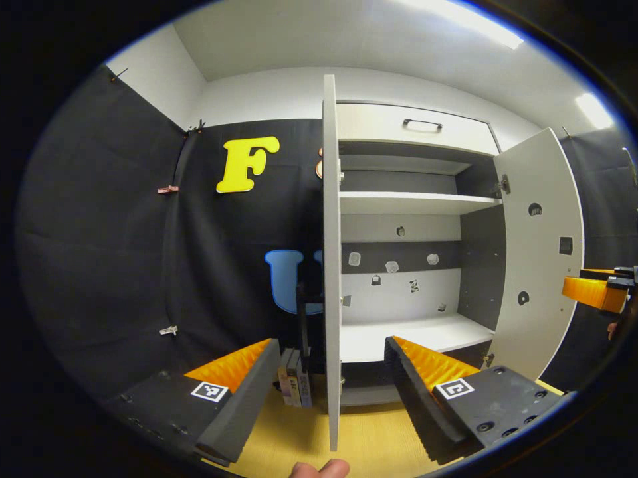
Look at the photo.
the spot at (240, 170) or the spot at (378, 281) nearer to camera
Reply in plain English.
The spot at (378, 281) sits closer.
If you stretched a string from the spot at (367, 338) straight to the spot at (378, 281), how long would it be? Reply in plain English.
Roughly 9.1 inches.
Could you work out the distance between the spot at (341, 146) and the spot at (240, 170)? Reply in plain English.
Roughly 20.3 inches.
